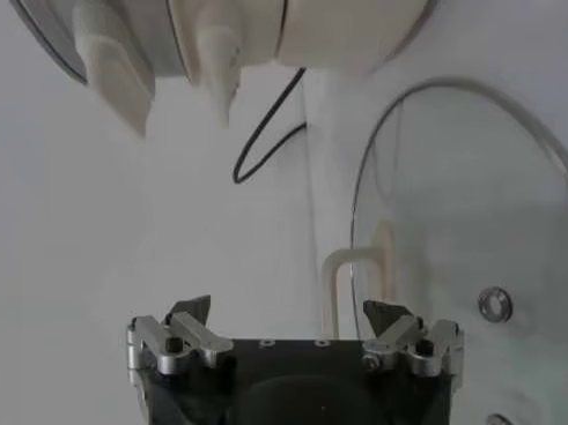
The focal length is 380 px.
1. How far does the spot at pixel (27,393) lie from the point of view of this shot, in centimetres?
approx. 50.3 cm
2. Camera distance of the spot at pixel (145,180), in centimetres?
approx. 55.4 cm
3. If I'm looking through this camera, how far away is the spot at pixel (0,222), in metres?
approx. 0.517 m
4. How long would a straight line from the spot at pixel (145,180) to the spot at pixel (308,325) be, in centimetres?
approx. 32.2 cm
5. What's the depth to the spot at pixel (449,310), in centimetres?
approx. 22.4 cm
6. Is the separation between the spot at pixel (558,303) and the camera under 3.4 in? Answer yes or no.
no
